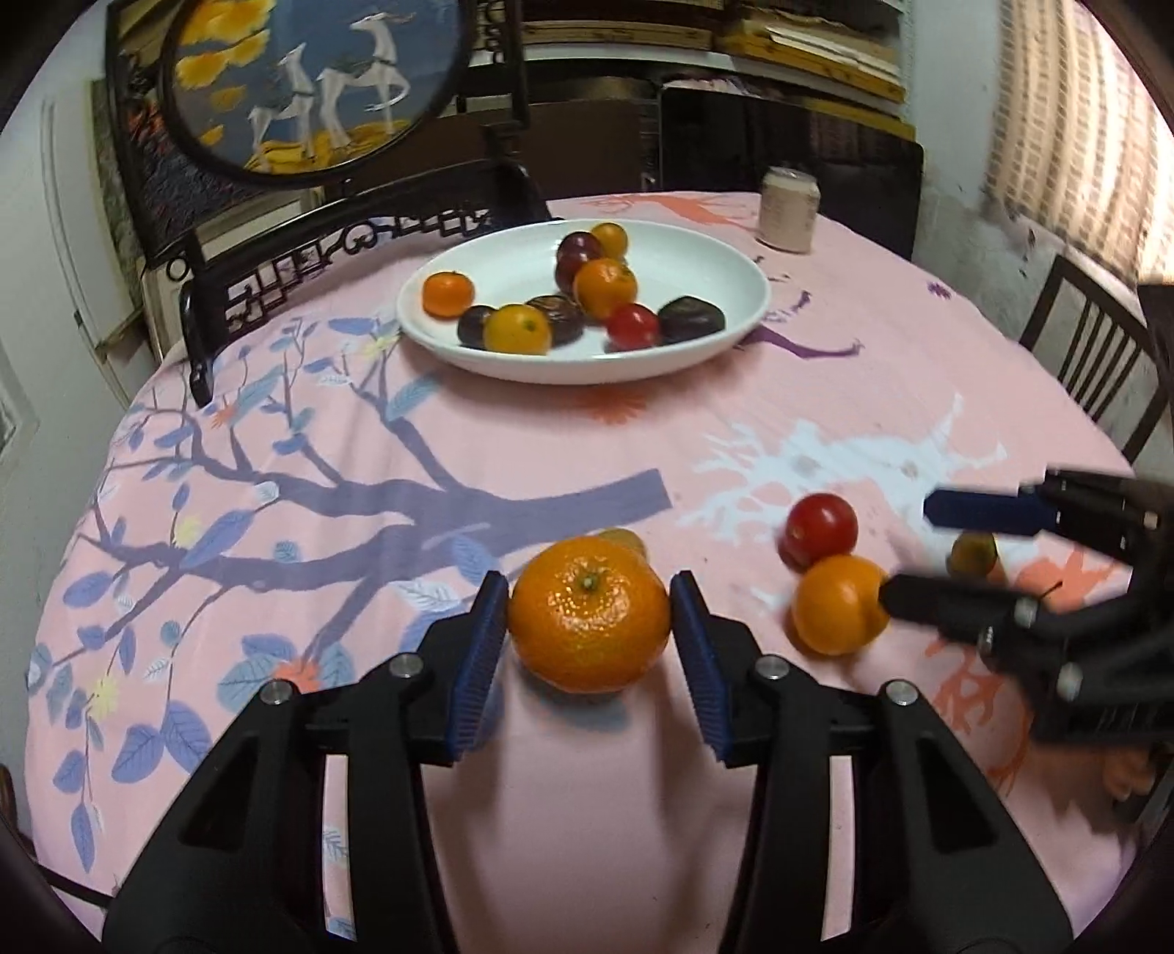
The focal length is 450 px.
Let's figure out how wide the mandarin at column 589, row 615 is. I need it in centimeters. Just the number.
4.3
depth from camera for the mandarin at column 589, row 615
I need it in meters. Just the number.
0.107
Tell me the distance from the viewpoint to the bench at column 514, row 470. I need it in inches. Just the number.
8.1
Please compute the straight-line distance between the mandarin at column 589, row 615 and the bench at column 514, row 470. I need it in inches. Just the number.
4.3
